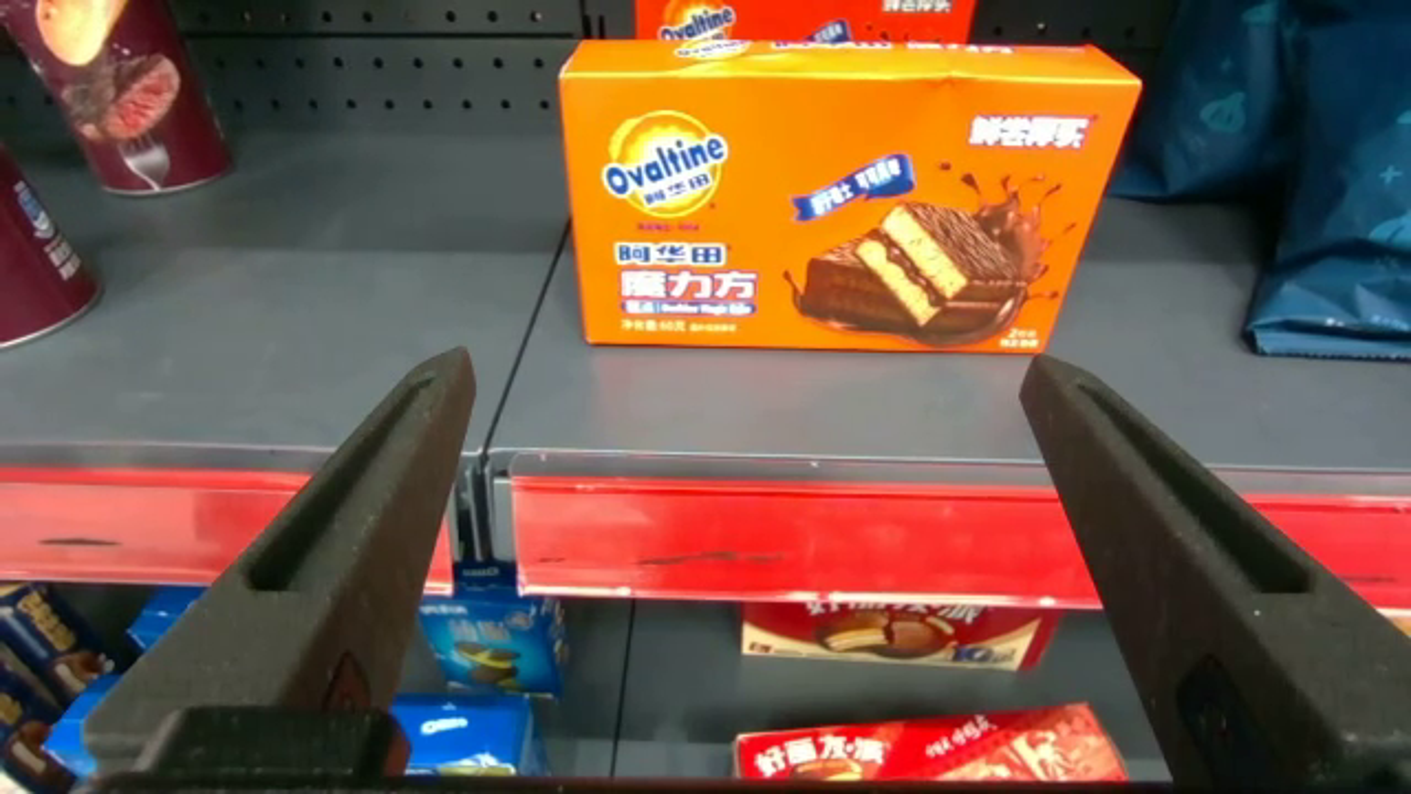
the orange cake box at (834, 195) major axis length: 17.5 centimeters
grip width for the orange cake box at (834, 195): 10.4 centimeters
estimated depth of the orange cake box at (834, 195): 23.9 centimeters
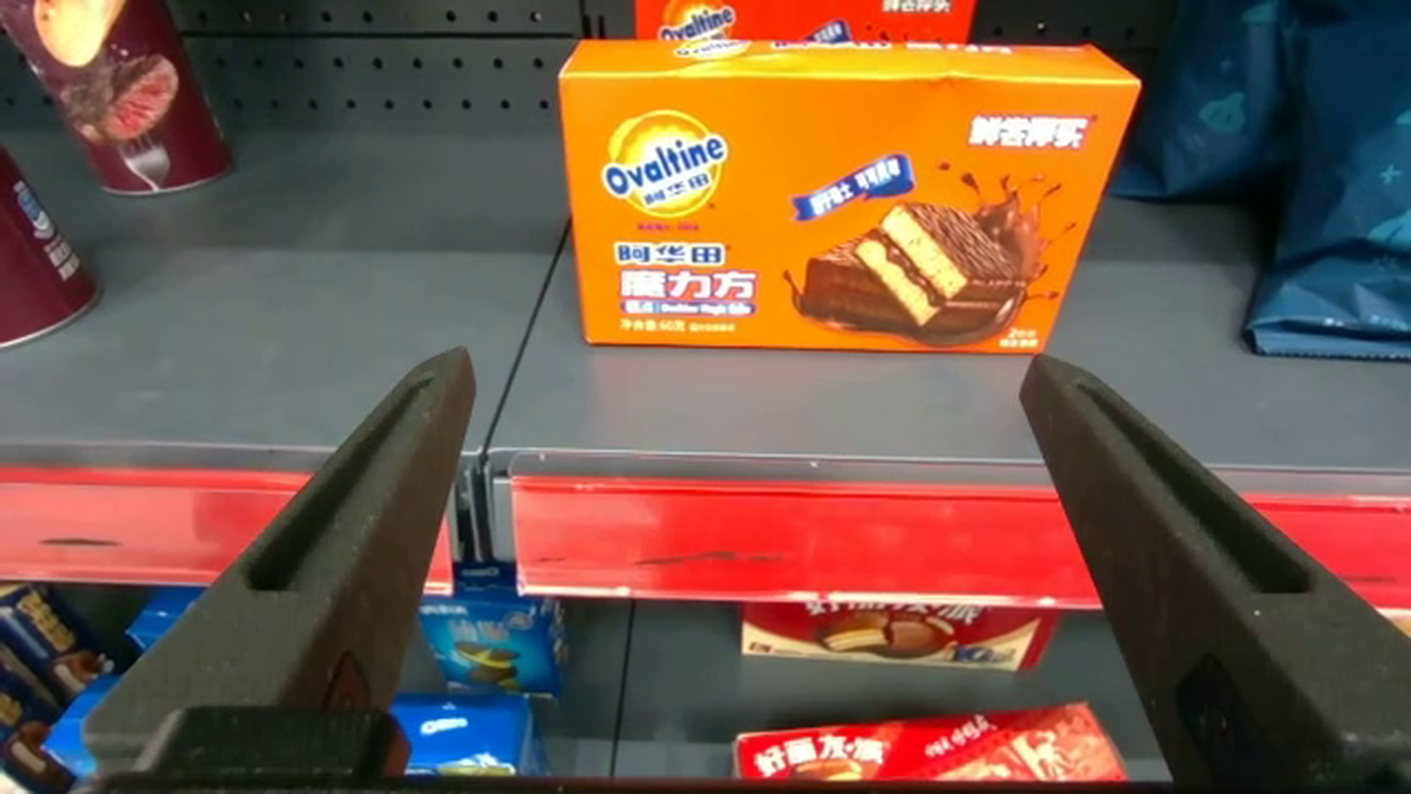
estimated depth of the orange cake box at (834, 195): 23.9 centimeters
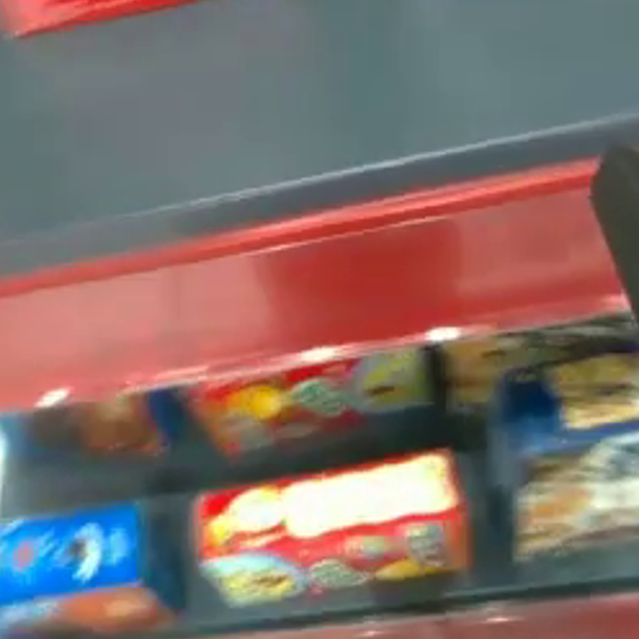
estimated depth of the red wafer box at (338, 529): 49.8 centimeters
